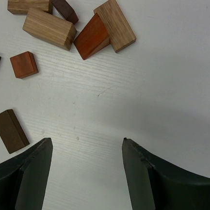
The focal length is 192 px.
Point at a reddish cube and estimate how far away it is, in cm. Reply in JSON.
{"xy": [23, 64], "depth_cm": 25.9}
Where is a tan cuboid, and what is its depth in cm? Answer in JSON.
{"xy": [50, 28], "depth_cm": 23.3}
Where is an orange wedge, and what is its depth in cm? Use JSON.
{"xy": [91, 37], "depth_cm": 23.2}
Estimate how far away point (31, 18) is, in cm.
23.5
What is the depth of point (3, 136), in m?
0.277
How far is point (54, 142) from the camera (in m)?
0.279
